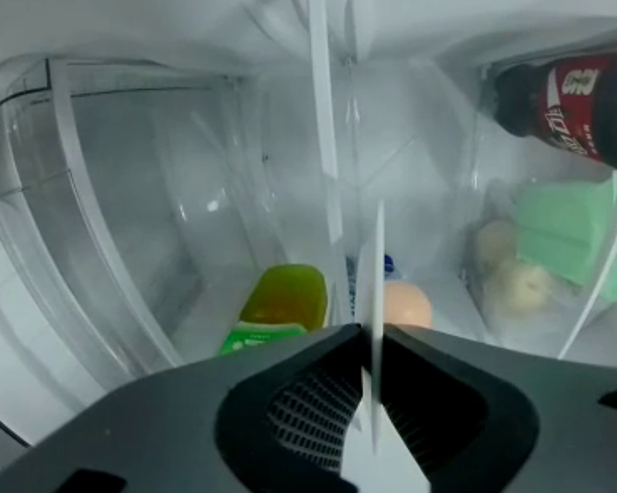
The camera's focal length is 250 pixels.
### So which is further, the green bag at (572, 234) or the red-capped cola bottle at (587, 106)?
The green bag.

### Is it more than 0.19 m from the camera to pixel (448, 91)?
Yes.

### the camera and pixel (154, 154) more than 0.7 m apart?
No.

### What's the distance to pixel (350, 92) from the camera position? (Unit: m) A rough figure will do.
0.32 m.

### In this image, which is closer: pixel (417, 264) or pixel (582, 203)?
Pixel (582, 203).

